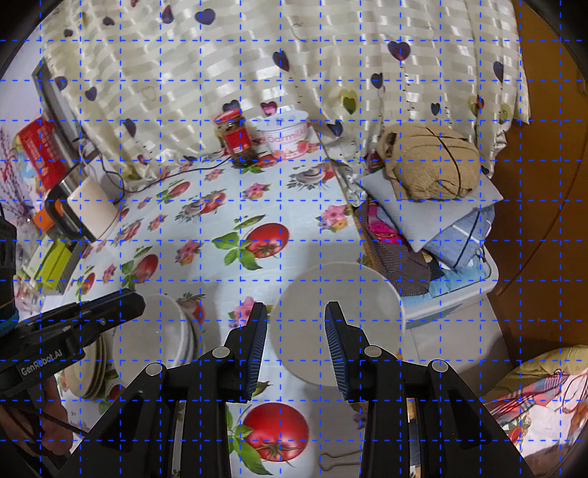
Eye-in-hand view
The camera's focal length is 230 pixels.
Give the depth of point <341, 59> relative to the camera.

Looks like 40.7 cm.

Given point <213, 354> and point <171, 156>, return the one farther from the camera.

It's point <171, 156>.

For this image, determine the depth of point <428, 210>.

I'd say 47.8 cm.

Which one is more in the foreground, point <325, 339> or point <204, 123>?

Point <325, 339> is in front.

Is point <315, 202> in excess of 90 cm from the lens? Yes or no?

No

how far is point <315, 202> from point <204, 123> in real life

approx 42.4 cm

